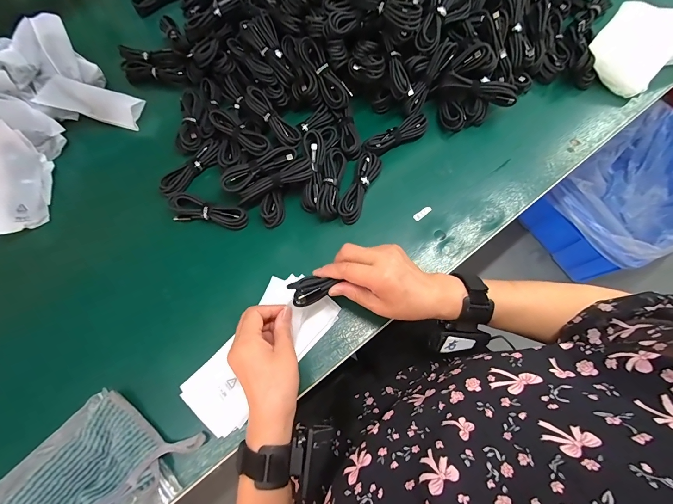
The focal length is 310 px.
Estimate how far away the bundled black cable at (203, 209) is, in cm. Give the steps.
Opposite edges: (169, 205), (247, 217)
Actual size ≈ 11.2 cm
Size in pixels = sqrt((247 - 169)^2 + (217 - 205)^2) = 79 px
Depth = focal length * actual size / size in pixels = 310 * 11.2 / 79 = 43.9 cm
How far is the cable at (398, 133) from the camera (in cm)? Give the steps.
Opposite edges: (364, 150), (425, 116)
Actual size ≈ 10.6 cm
Size in pixels = sqrt((425 - 364)^2 + (150 - 116)^2) = 70 px
Depth = focal length * actual size / size in pixels = 310 * 10.6 / 70 = 46.9 cm
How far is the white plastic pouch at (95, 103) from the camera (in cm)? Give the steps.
Opposite edges: (41, 87), (140, 116)
Actual size ≈ 16.2 cm
Size in pixels = sqrt((140 - 41)^2 + (116 - 87)^2) = 103 px
Depth = focal length * actual size / size in pixels = 310 * 16.2 / 103 = 48.8 cm
